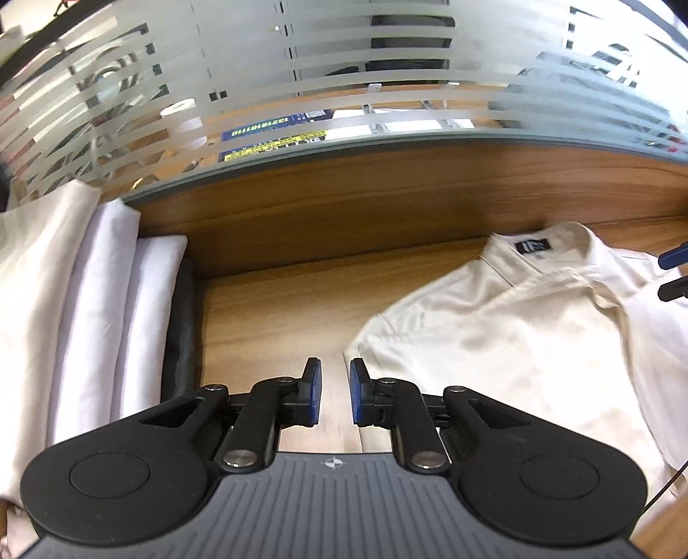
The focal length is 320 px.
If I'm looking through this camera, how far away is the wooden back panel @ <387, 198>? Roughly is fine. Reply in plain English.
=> Estimated at 33cm.
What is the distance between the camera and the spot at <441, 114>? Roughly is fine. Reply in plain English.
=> 27cm.
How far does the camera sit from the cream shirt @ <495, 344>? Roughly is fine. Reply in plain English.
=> It's about 28cm away.
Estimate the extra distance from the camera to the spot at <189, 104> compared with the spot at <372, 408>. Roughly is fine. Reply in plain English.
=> It's 14cm farther away.
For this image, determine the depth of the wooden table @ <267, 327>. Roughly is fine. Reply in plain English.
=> The camera is 33cm from the wooden table @ <267, 327>.
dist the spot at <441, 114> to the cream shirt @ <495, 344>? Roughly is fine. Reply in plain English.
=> My estimate is 23cm.
